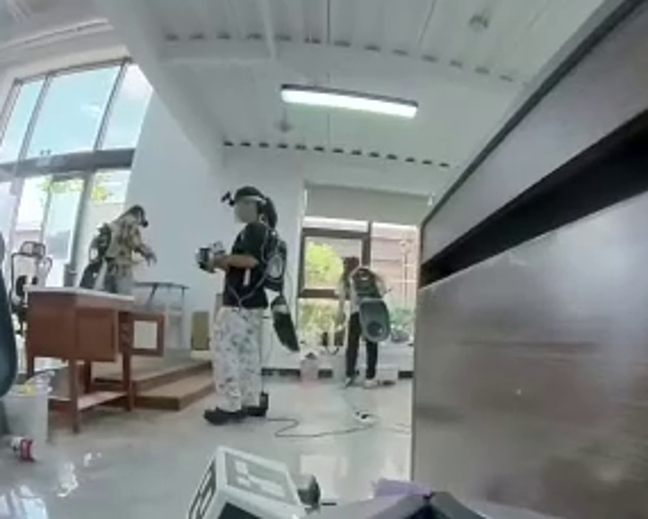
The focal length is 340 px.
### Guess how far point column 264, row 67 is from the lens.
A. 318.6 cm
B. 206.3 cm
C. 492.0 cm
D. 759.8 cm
A.

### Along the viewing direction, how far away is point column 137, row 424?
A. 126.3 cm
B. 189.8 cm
B.

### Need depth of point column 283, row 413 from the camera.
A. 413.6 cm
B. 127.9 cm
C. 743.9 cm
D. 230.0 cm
D.

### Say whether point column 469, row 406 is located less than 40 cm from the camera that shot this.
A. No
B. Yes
B.

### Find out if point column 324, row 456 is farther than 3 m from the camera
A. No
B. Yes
A.

